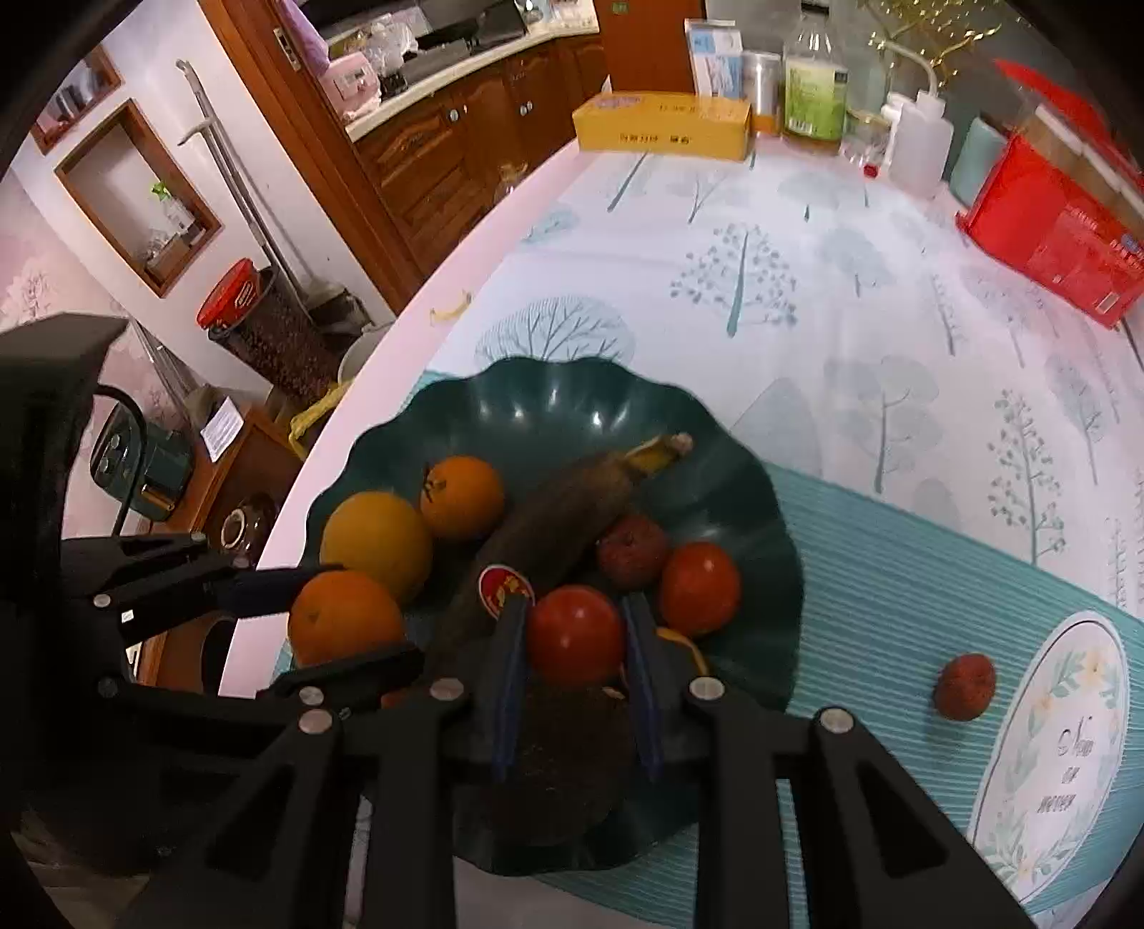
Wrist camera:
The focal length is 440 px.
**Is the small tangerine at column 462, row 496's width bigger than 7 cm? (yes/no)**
no

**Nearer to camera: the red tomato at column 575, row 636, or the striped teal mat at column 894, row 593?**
red tomato

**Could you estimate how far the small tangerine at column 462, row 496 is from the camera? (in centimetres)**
18.2

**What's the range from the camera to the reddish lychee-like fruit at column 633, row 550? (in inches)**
6.5

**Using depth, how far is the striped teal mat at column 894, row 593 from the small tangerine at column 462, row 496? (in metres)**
0.205

